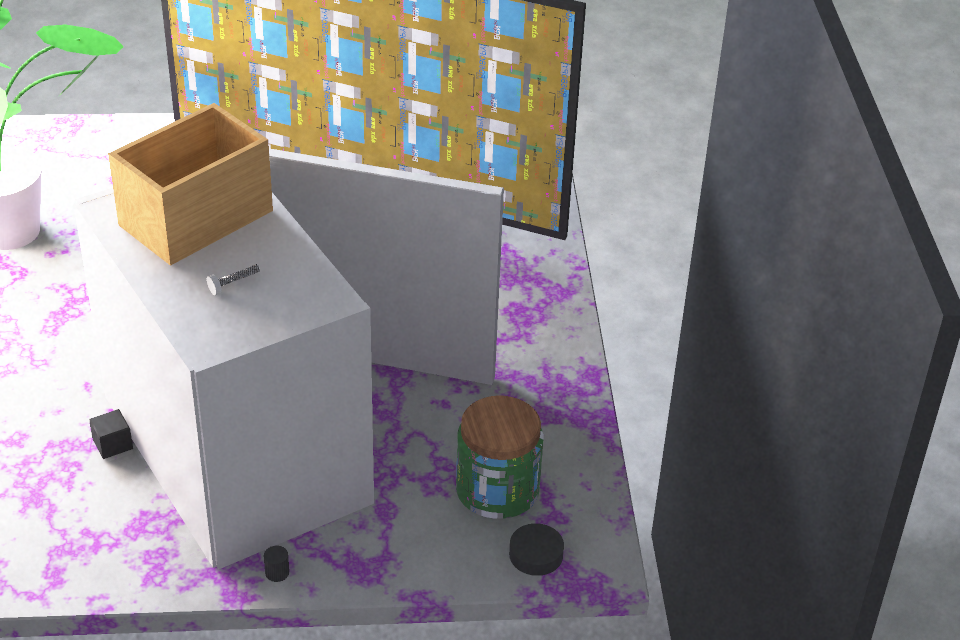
<question>How much is the width of the jar at x=499, y=457?</question>
<answer>Around 0.08 m</answer>
<question>Teleop here, how wide is the bin at x=198, y=195 so I can set the jaws?</question>
<answer>Around 0.16 m</answer>
<question>Find the distance between the bolt at x=230, y=278 and the camera.</question>
<answer>Around 1.57 m</answer>
<question>Which one is closer up, the bin at x=198, y=195 or the monitor at x=398, y=86?</question>
<answer>The bin</answer>
